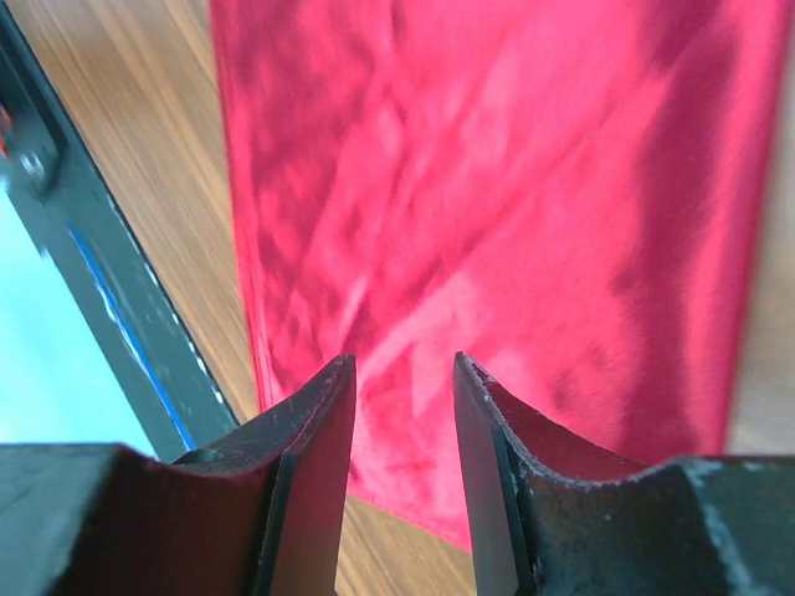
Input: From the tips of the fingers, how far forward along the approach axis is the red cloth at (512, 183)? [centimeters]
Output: 6.6 cm
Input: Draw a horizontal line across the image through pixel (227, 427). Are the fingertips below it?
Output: no
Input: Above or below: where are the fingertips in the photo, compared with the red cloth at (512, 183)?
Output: below
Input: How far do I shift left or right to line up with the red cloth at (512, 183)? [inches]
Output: 1.6 in to the right
